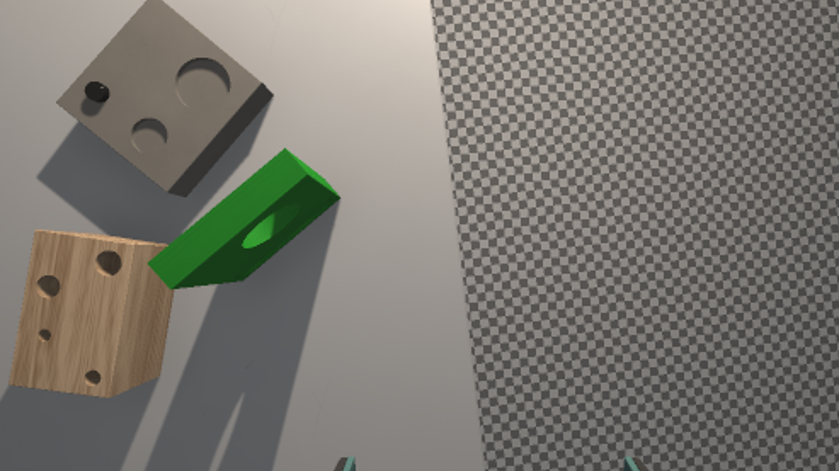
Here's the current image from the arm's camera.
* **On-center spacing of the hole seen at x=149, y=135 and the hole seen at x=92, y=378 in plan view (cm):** 19.6
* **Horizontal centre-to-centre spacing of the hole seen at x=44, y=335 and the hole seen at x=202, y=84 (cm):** 22.9
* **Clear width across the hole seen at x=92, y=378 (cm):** 1.2
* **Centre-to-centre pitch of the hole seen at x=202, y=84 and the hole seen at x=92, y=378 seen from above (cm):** 24.7
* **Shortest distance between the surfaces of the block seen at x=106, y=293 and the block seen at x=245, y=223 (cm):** 4.1
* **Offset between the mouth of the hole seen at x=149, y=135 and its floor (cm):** 0.4
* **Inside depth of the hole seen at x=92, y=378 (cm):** 1.5
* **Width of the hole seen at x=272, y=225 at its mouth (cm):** 5.1
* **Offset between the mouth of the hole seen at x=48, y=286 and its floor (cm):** 1.5
